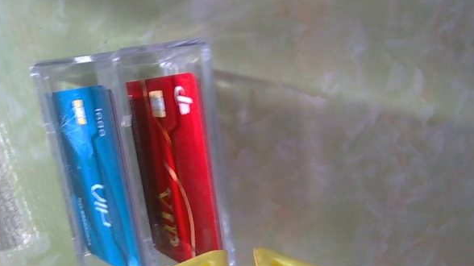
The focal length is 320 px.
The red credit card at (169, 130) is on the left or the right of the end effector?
left
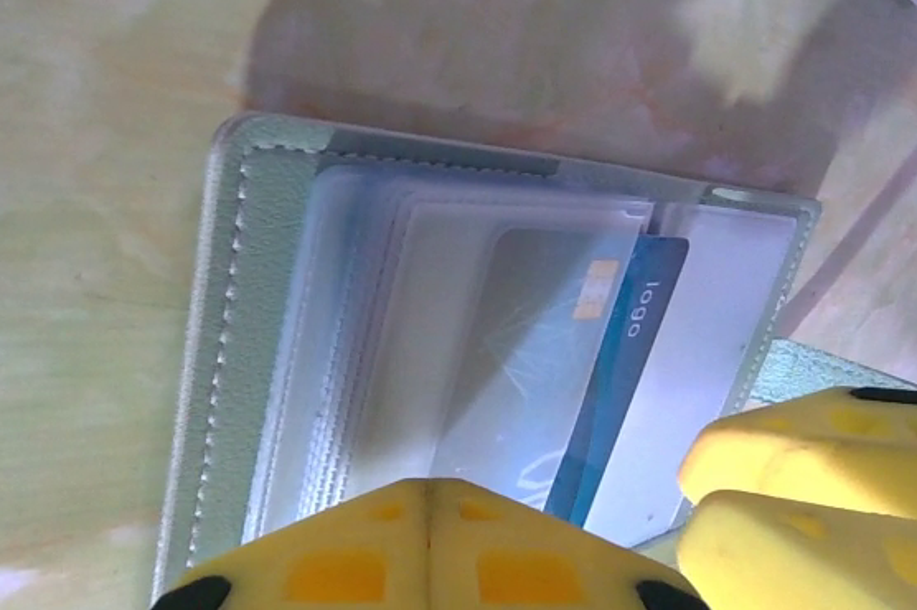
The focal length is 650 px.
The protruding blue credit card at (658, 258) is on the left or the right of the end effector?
right
